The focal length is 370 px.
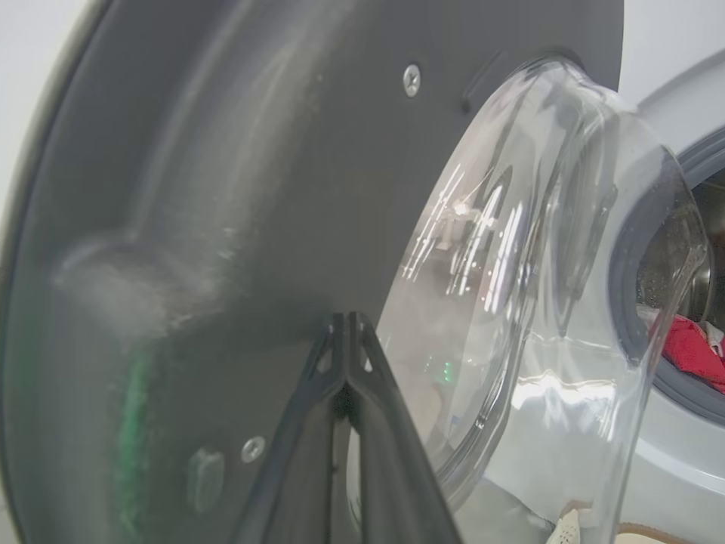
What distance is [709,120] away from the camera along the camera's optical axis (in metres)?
0.350

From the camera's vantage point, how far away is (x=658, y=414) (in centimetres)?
44.7

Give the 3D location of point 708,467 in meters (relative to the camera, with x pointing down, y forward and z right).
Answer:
(0.232, 0.420, 0.413)

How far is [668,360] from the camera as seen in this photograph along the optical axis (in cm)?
44.1

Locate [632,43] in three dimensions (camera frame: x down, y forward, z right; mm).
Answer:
(-213, 348, 252)

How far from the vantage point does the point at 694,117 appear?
0.356m

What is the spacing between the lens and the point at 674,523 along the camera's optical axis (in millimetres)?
455

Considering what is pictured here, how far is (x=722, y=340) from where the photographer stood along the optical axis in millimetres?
445

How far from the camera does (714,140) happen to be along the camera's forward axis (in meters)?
0.352

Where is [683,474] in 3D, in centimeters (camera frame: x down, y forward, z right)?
(24.8, 43.6, 39.5)

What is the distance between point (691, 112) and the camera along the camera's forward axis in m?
0.356

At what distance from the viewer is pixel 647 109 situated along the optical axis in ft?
1.225
